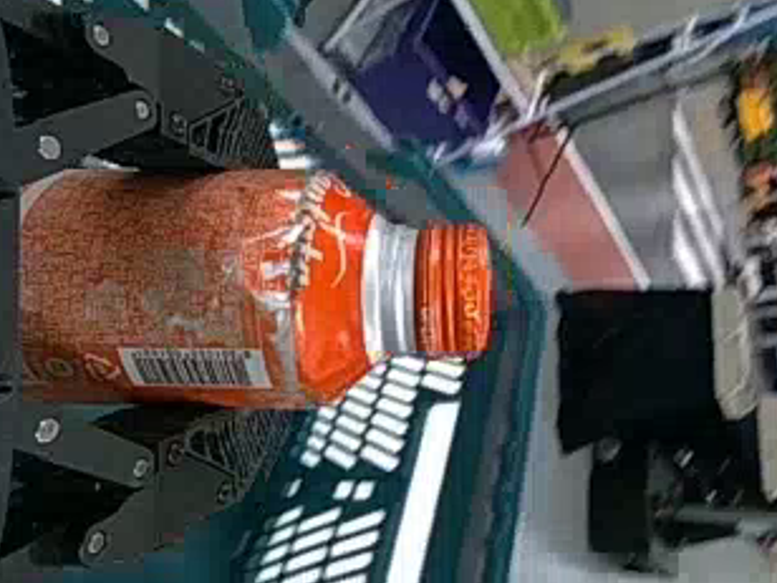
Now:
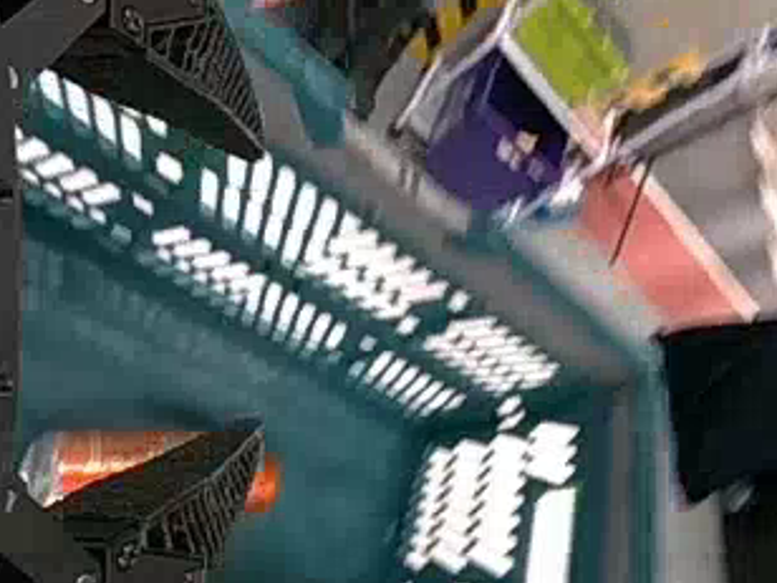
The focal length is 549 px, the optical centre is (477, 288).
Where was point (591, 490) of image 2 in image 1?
[476, 402]
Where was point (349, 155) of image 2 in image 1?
[287, 55]
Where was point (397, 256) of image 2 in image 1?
[319, 169]
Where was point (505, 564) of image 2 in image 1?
[393, 462]
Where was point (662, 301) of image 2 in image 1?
[568, 263]
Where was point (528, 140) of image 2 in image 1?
[458, 86]
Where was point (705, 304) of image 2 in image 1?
[606, 270]
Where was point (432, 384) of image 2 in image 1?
hidden
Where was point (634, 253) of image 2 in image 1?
[547, 214]
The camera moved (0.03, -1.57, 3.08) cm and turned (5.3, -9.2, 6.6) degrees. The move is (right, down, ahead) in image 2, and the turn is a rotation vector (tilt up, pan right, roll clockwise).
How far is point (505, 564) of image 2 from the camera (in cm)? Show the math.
Same point in image 1: (393, 462)
Lens distortion: small
Without the rotation = (393, 462) rotated by (-5.3, 9.2, -6.6) degrees = (504, 522)
Parallax in y = 522 − 564 = -42 px
Pixels from centre = 522 − 288 = 234 px
Depth = (focal length × move down − pixels from centre × move ahead) / parallax = (549 × (-1.57) − 234 × 3.08) / (-42) = (-861.93 − 720.72) / (-42) = -1582.65 / (-42) = 37.7 cm
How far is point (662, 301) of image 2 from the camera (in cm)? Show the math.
Same point in image 1: (568, 263)
Lens distortion: small
Without the rotation = (568, 263) rotated by (-5.3, 9.2, -6.6) degrees = (661, 298)
Parallax in y = 298 − 301 = -3 px, too small to triangulate
Depth by eye ≈ 337.6 cm
